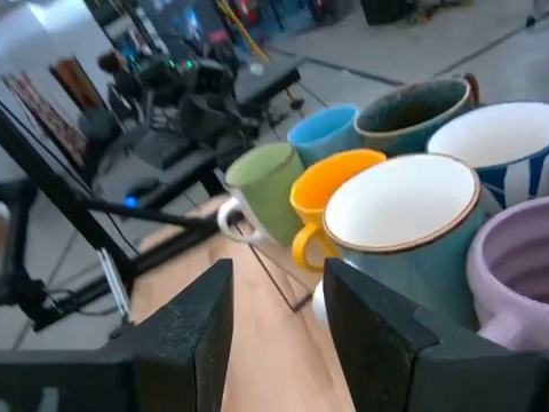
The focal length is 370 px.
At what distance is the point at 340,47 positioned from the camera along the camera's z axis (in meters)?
5.171

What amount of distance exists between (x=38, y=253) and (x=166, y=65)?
14.828 ft

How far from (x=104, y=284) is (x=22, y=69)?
490.0cm

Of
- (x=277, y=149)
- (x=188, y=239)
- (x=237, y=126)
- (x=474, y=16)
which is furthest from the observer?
(x=474, y=16)

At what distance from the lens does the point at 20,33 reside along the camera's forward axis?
438.0 centimetres

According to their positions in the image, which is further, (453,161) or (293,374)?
(293,374)

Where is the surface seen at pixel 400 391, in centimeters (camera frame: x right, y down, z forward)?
(2.2, 3.3, 6.6)

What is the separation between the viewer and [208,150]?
117.5 centimetres

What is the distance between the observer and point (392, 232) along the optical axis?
21.6 cm

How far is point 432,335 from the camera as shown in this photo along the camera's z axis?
0.064 meters

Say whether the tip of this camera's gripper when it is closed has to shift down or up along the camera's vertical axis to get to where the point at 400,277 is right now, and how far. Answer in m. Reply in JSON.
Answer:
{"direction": "down", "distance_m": 0.021}

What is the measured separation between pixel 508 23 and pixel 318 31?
311.9 centimetres

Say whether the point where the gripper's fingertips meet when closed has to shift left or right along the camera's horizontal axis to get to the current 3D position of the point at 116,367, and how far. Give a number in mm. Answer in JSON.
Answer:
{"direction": "left", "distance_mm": 17}

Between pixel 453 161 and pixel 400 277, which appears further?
pixel 453 161

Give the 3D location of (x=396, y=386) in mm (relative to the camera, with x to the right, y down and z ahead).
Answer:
(22, 32, 67)

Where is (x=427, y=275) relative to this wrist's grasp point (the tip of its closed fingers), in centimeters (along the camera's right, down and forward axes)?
(8.0, 1.9, 9.9)

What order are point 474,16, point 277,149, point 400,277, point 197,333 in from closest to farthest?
point 197,333, point 400,277, point 277,149, point 474,16

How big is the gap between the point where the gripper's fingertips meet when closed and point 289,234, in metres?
0.320

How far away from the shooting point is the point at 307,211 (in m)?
0.312

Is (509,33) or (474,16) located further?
(474,16)

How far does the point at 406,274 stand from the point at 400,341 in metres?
0.155

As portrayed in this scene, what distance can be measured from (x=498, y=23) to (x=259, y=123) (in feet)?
12.302

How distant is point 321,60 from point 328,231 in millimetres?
5119

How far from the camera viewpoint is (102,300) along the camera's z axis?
854 mm

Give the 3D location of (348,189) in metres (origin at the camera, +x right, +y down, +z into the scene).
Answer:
(0.052, -0.012, 0.271)

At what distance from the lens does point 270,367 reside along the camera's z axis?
1.644ft

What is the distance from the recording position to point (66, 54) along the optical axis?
4.686 m
